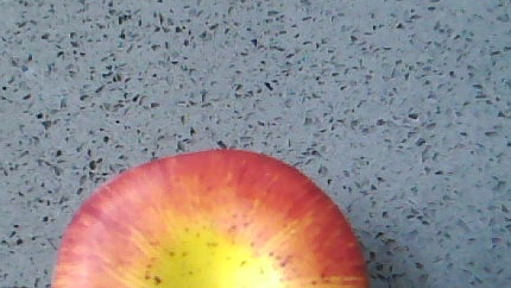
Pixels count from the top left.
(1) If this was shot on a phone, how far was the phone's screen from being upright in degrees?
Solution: about 65 degrees
